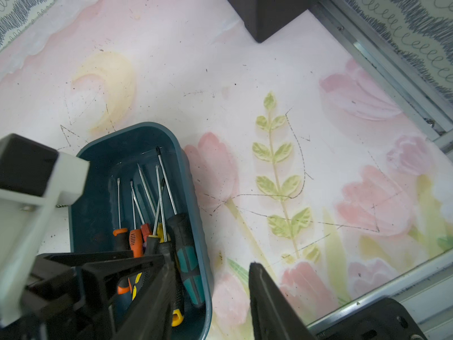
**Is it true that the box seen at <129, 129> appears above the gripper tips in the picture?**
yes

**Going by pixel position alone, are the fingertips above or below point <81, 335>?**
above

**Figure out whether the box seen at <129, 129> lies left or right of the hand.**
left

